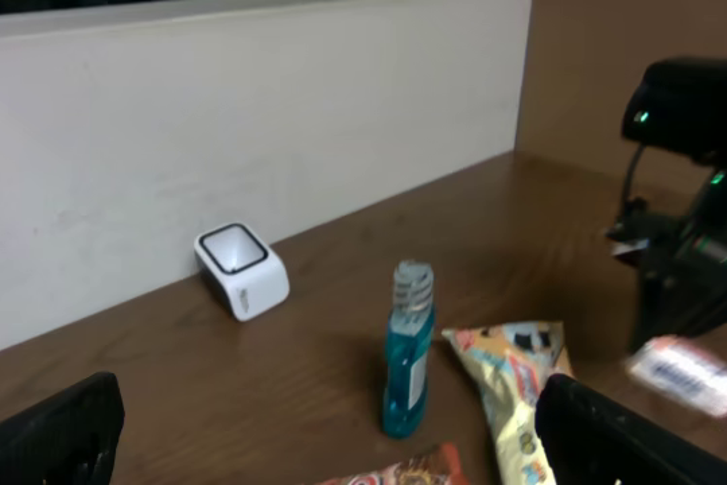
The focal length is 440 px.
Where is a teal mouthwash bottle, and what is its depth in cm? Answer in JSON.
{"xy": [411, 317], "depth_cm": 36.4}
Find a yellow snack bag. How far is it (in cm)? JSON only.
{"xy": [513, 354], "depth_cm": 43.5}
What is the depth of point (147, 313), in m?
0.607
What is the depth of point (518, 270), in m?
0.644
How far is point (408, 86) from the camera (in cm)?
79.9
